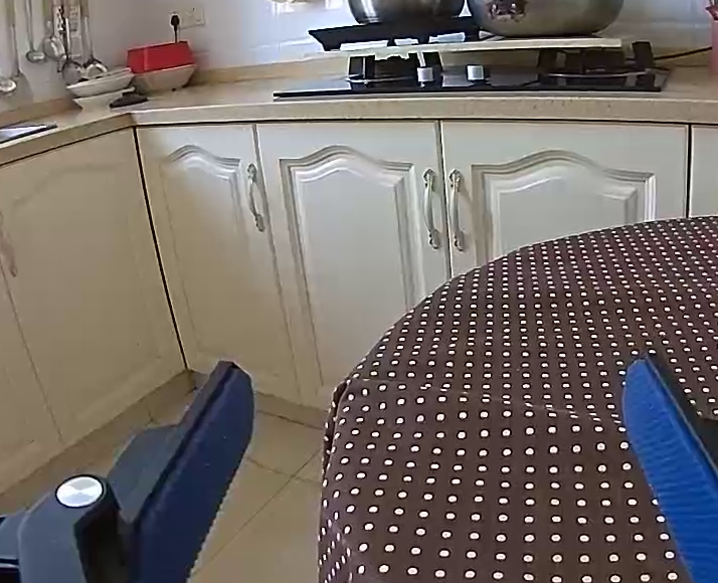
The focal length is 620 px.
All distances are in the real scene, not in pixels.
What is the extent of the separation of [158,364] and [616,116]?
1295 millimetres

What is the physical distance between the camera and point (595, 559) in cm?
23.2

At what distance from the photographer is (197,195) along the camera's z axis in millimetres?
1395

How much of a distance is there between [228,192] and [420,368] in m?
1.02

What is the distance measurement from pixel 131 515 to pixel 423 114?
0.98 meters

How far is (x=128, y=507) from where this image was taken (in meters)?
0.08

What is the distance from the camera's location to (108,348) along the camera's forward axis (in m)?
1.46

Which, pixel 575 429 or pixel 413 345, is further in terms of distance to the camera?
pixel 413 345

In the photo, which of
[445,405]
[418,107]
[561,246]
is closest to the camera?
[445,405]

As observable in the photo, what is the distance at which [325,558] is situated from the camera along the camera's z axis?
1.033 feet

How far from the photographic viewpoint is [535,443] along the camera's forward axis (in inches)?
12.00

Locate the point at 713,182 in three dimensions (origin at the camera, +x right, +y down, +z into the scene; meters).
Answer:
(0.518, -0.150, 0.795)

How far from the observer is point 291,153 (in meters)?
1.20

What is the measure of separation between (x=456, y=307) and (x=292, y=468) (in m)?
1.05

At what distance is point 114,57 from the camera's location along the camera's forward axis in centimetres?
192.9

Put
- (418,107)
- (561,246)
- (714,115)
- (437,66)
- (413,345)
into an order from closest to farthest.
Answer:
(413,345) < (561,246) < (714,115) < (418,107) < (437,66)

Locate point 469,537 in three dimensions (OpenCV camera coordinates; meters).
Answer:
(0.046, 0.111, 0.260)

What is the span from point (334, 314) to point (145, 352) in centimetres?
58.7

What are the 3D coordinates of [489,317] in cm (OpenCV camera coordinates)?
(9.5, 2.0, 45.0)

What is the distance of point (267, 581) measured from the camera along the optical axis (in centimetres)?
110.2

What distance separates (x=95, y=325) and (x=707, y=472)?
4.965ft

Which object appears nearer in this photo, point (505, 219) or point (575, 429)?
point (575, 429)
